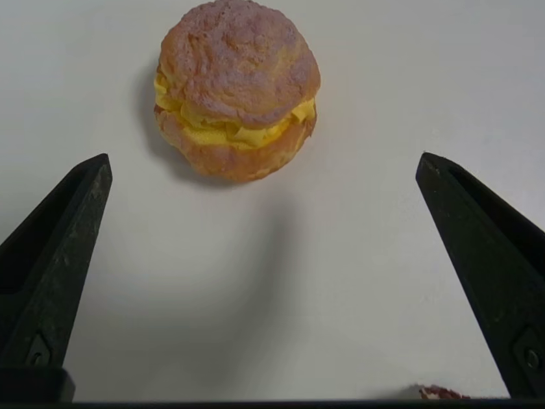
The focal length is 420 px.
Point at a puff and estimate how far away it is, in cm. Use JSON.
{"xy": [237, 88], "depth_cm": 16.2}
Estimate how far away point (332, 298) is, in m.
0.199
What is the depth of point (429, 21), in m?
0.218
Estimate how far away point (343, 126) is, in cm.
21.3
